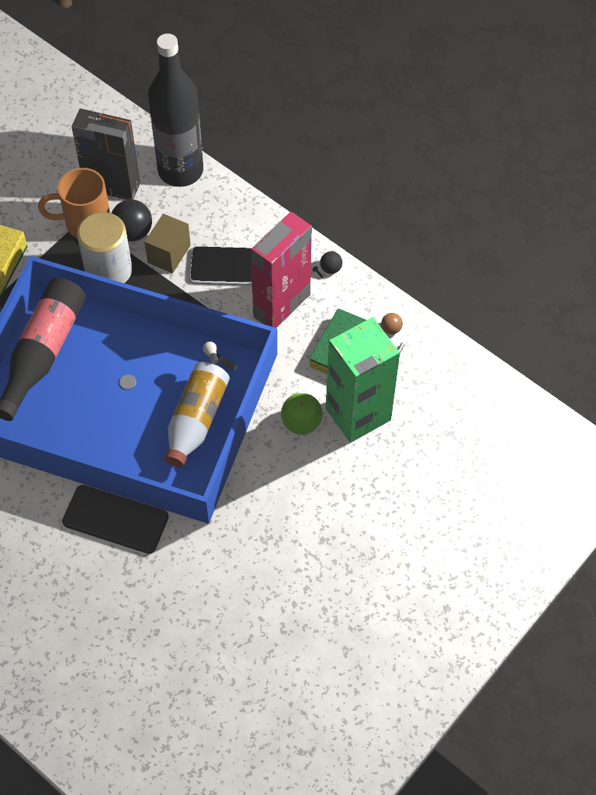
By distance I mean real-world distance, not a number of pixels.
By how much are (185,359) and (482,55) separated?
1504mm

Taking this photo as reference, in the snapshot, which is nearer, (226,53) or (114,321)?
(114,321)

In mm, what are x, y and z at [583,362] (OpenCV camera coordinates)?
(586, -73, 2990)

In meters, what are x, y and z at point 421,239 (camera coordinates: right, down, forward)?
(0.265, -0.340, 3.135)

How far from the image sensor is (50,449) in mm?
2066

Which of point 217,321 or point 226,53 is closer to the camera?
point 217,321

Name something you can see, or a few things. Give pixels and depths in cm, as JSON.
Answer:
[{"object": "ball", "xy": [134, 218], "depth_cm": 227.8}, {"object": "coin", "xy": [127, 381], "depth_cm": 220.1}]

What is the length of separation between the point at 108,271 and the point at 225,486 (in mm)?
390

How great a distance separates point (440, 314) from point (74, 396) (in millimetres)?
1077

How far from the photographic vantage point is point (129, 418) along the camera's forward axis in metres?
2.17

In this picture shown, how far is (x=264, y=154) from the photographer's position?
10.644 feet

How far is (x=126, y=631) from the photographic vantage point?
6.615 ft

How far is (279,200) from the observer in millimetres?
3183

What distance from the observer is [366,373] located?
6.551ft

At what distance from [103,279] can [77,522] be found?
378 mm

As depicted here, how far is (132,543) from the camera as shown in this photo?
81.52 inches

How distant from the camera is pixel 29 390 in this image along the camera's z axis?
2.19m

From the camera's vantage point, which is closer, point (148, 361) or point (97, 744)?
point (97, 744)
